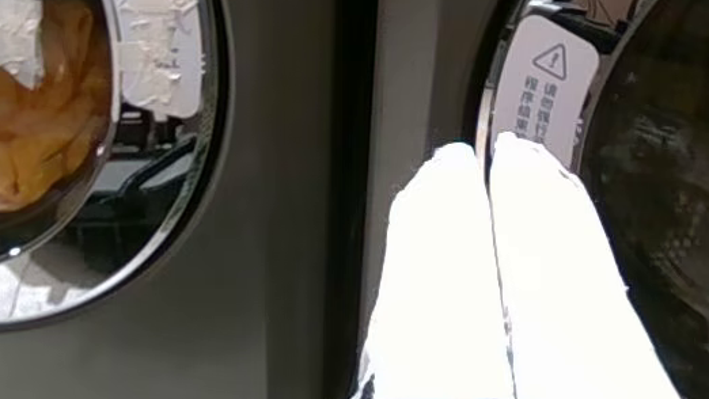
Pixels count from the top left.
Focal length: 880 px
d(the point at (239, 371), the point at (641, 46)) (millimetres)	463
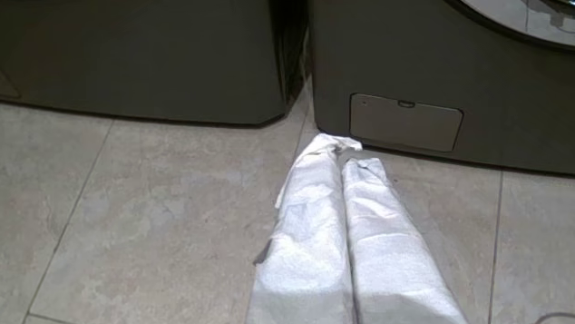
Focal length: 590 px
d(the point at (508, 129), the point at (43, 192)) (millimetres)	870
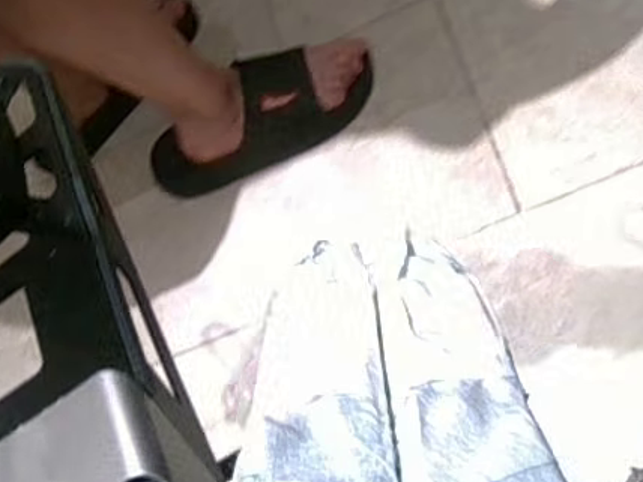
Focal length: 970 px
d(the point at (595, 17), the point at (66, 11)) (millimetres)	649
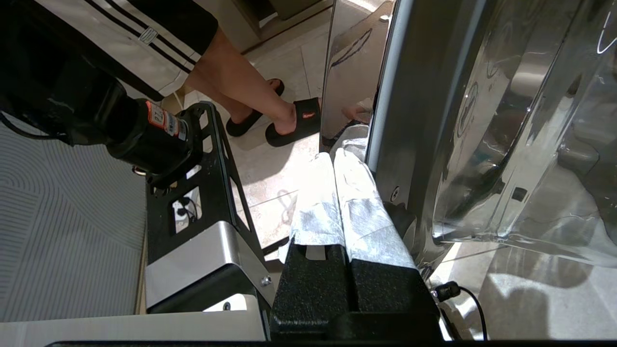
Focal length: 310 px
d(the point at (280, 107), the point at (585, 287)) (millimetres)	991
